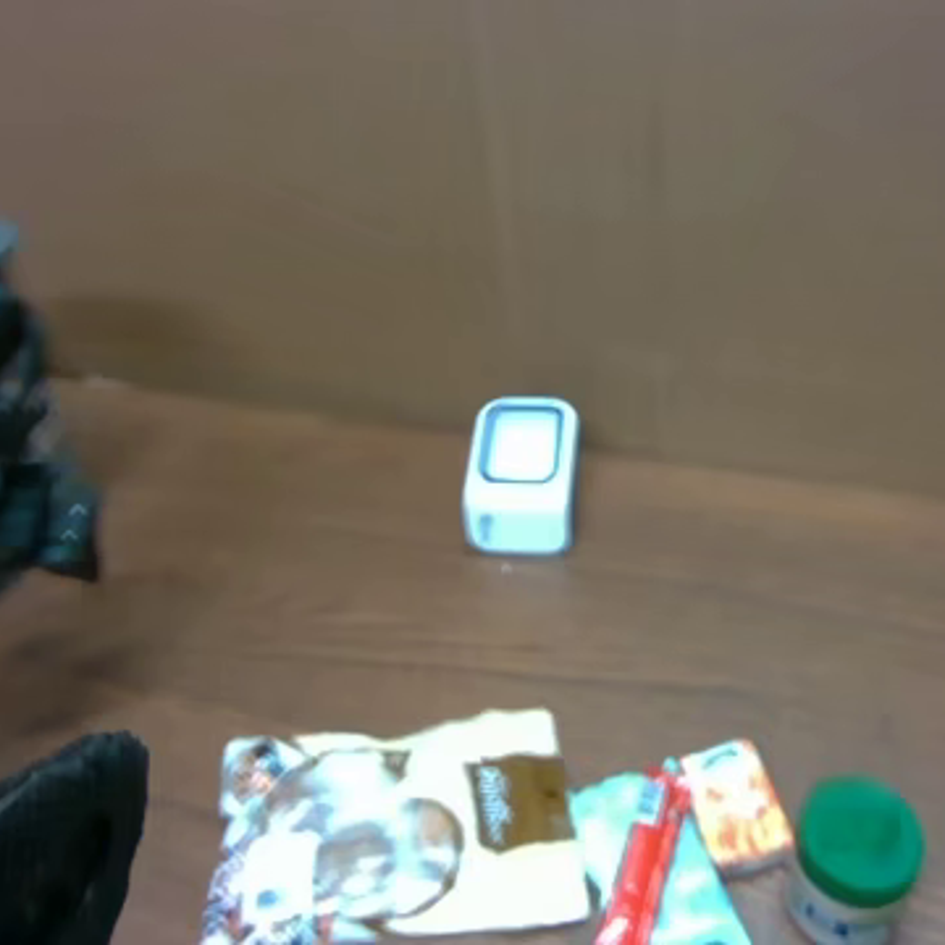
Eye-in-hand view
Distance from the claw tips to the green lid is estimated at 42.6 centimetres.
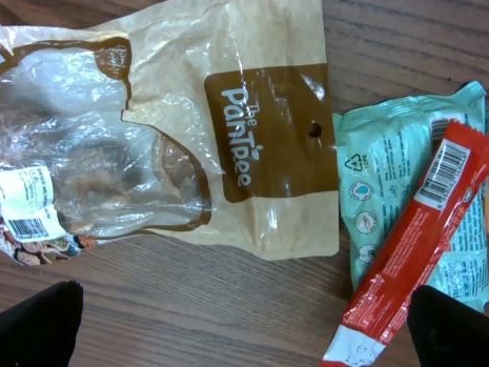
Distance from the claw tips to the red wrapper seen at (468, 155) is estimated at 13.4 centimetres.
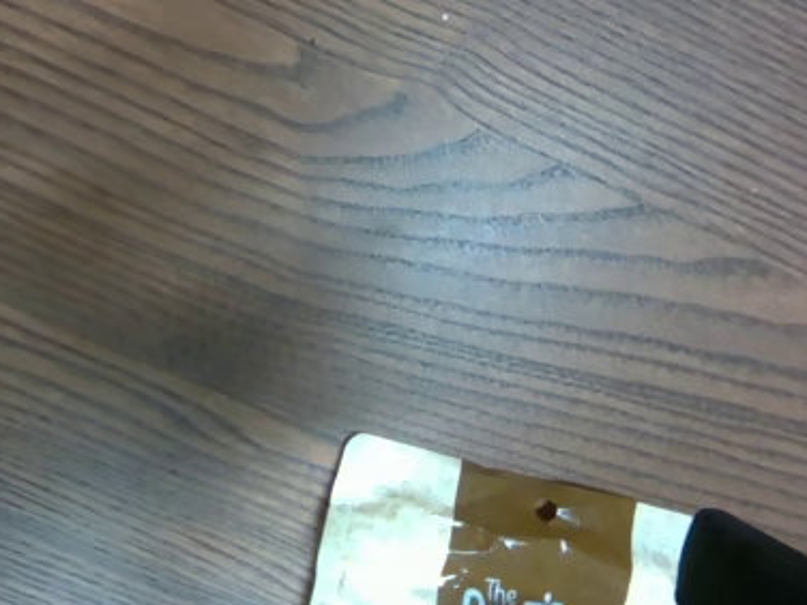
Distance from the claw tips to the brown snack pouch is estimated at 19.8 centimetres.
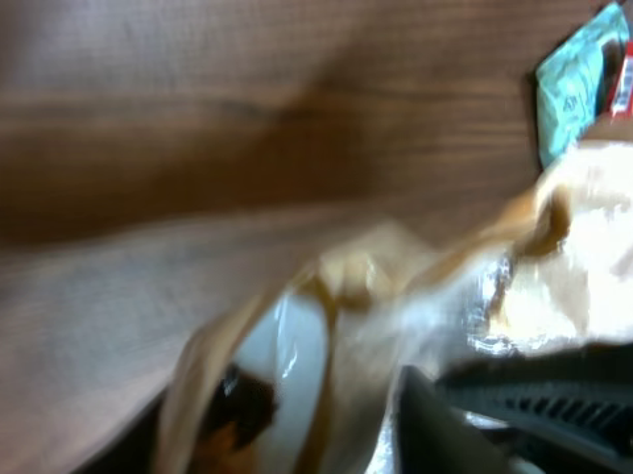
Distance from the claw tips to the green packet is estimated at 28.4 centimetres.
